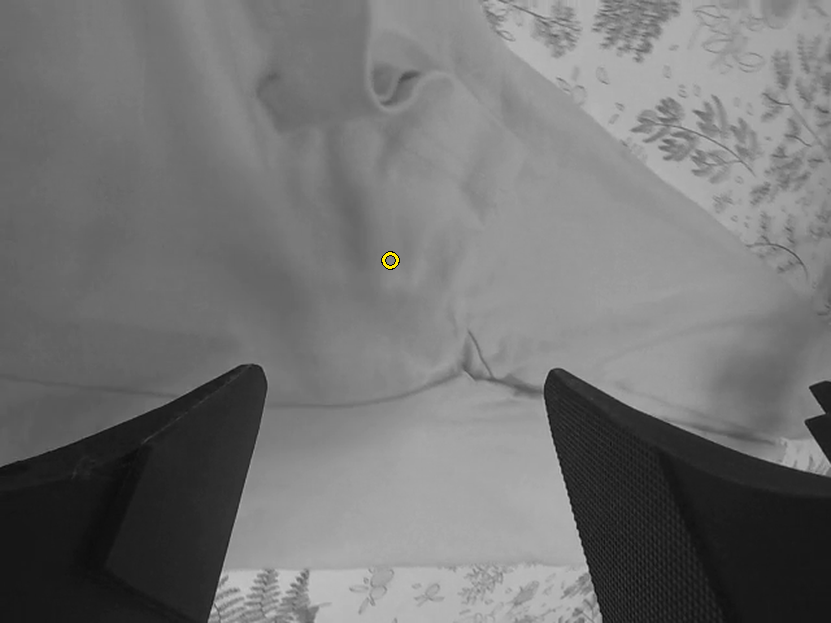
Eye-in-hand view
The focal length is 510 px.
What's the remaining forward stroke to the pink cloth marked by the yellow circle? ~2.2 in.
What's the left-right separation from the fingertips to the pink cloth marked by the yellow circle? Left: 0.2 in.
